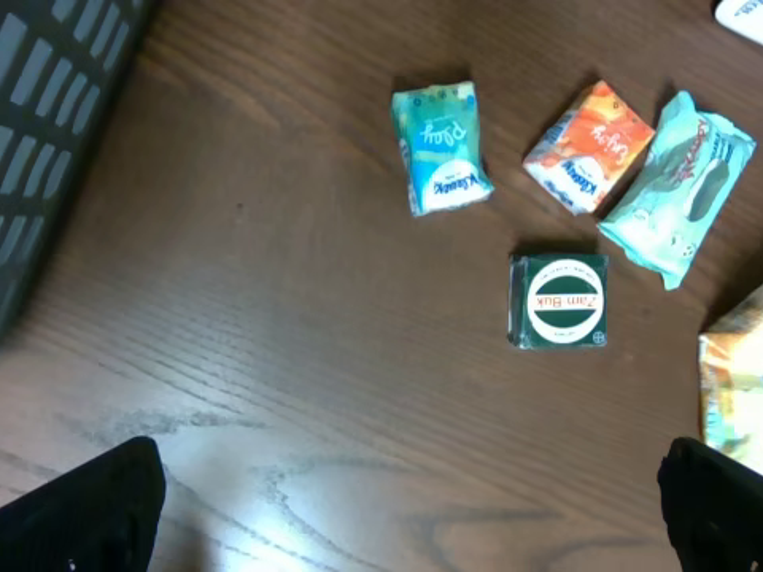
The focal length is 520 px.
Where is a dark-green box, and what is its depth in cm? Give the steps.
Pixel: (557, 280)
Opposite edges: (509, 301), (606, 301)
Apparent size = 606 - 509 = 97 px
Real size ≈ 6.6 cm
Depth = focal length · real size / apparent size = 520 · 6.6 / 97 = 35.4 cm
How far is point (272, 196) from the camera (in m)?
0.329
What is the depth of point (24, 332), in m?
0.307
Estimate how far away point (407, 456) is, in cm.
35.6
